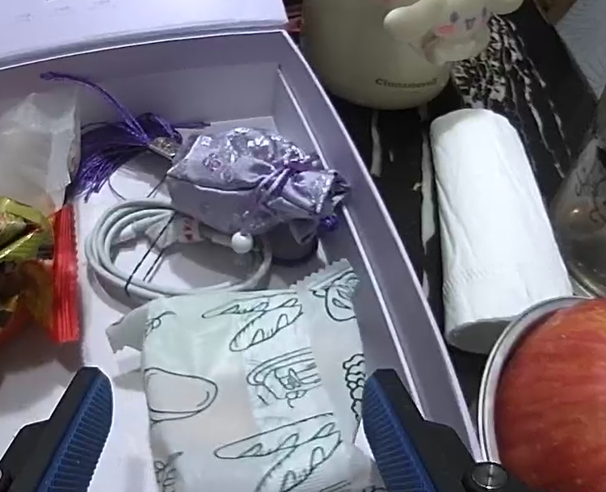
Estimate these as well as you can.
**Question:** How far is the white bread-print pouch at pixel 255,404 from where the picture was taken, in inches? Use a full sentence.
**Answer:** The white bread-print pouch at pixel 255,404 is at a depth of 5in.

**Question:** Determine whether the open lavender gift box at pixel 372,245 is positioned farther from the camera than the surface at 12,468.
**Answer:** Yep.

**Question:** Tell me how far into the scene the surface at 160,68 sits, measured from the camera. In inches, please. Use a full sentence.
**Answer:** The surface at 160,68 has a depth from the camera of 9in.

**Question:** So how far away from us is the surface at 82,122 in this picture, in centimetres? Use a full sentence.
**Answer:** Seen from the camera, the surface at 82,122 lies at a depth of 23cm.

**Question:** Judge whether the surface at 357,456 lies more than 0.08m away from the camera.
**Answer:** Yep.

